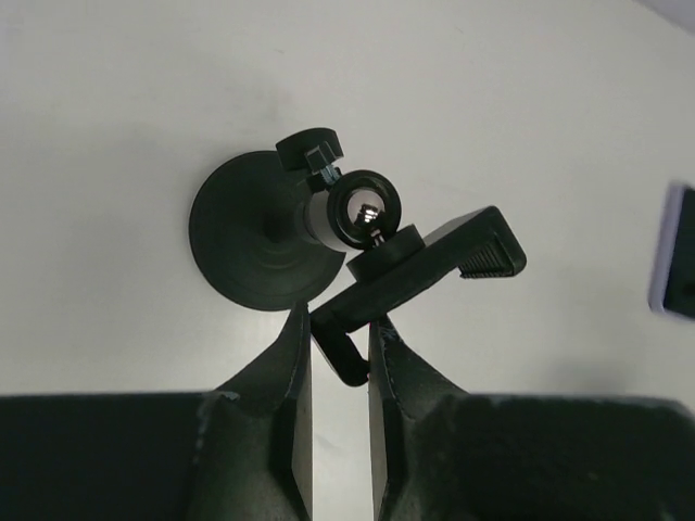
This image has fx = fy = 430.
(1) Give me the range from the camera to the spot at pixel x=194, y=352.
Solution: 11.4 in
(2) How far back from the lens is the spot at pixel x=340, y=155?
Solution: 6.3 in
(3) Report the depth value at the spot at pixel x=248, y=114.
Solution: 11.8 in
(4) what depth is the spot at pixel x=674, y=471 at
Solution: 1.2 in
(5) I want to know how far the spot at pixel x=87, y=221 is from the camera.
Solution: 10.4 in
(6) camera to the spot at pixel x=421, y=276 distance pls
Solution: 5.1 in
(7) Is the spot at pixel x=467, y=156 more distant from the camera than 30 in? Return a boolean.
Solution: False
